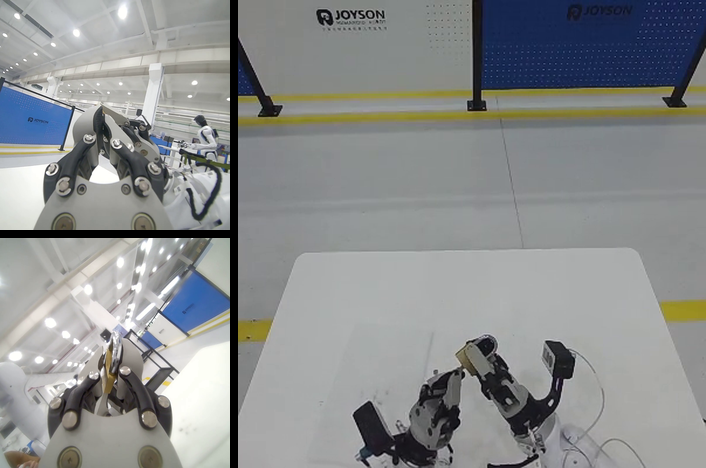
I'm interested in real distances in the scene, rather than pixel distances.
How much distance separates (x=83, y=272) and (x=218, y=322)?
9.783 ft

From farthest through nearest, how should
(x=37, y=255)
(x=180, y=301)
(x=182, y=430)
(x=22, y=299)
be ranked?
(x=180, y=301), (x=22, y=299), (x=37, y=255), (x=182, y=430)

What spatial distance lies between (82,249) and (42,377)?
442.9cm

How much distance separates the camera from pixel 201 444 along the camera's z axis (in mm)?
242

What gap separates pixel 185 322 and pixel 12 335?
4.055 metres

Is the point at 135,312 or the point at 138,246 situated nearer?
the point at 138,246

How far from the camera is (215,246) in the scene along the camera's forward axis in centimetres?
119.8

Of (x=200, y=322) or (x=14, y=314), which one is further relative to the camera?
(x=200, y=322)

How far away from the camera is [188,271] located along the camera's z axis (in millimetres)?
1731

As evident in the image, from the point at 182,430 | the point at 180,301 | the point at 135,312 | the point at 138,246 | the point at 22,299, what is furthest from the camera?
the point at 135,312

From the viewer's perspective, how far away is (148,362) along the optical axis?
447.3 cm

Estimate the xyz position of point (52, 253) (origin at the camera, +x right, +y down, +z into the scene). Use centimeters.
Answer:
(-115.9, -183.2, 170.3)

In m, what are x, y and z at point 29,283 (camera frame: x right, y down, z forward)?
(-1.641, -1.332, 1.814)

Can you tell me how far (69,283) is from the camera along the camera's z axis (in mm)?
2164

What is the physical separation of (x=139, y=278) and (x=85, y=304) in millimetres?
2513

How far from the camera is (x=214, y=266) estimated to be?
1408 mm

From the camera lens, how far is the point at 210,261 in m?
1.406

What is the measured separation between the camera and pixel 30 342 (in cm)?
280.1

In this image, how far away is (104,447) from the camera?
0.049 meters

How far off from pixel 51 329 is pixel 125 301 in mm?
3218

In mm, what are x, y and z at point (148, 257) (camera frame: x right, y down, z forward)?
(1018, -2901, 2952)

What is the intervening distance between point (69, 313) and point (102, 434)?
3.545 m

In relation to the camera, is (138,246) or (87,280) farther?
(138,246)
